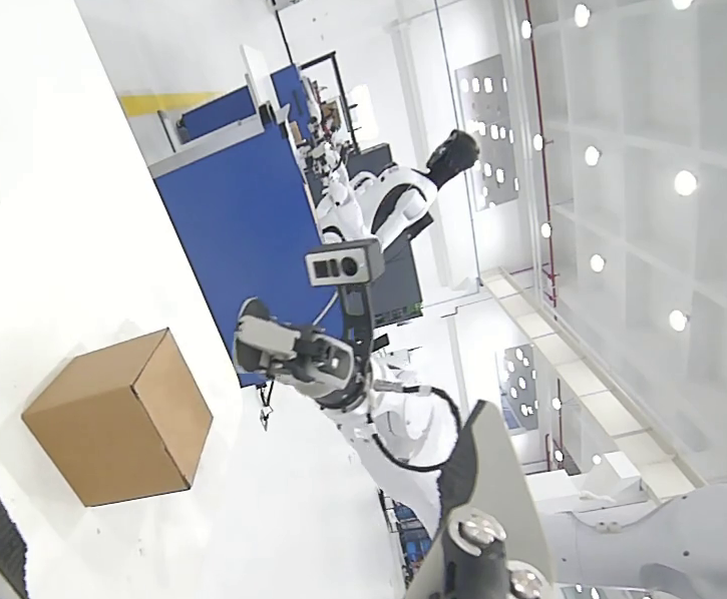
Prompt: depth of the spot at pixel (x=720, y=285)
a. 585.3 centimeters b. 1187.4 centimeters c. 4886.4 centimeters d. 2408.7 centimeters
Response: a. 585.3 centimeters

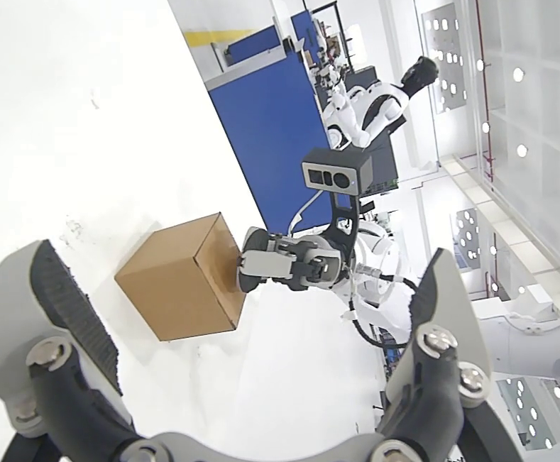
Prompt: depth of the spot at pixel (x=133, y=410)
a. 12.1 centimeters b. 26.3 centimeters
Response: b. 26.3 centimeters

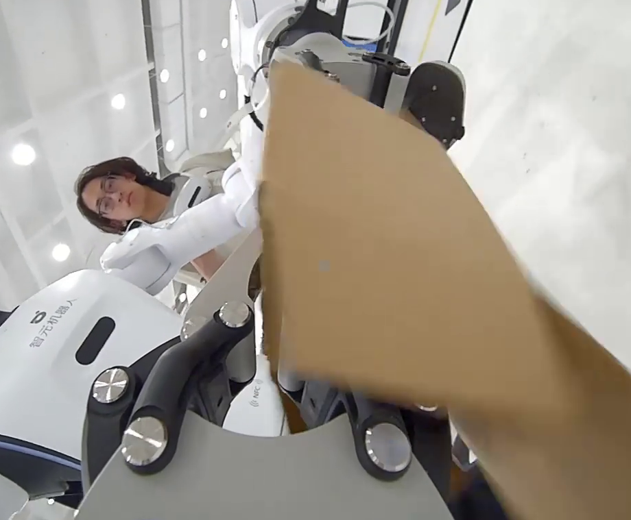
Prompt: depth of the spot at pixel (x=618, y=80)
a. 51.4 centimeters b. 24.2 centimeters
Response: b. 24.2 centimeters

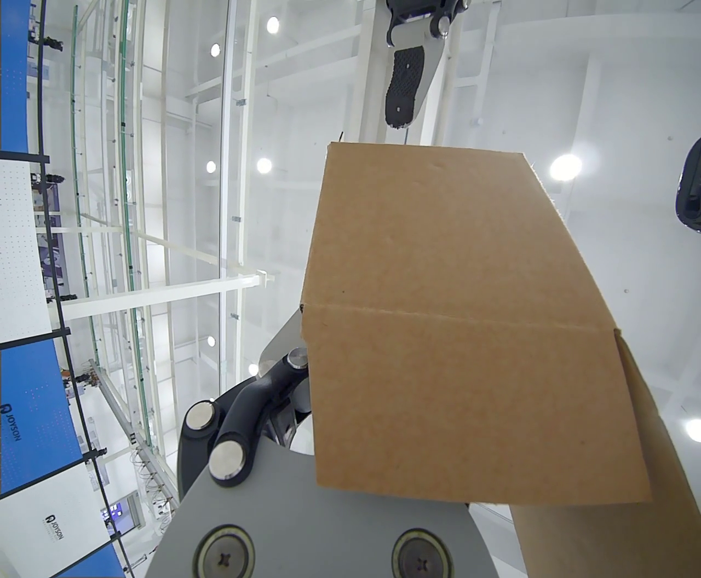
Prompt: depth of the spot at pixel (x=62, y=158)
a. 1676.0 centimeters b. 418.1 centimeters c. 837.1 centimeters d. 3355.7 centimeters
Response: b. 418.1 centimeters

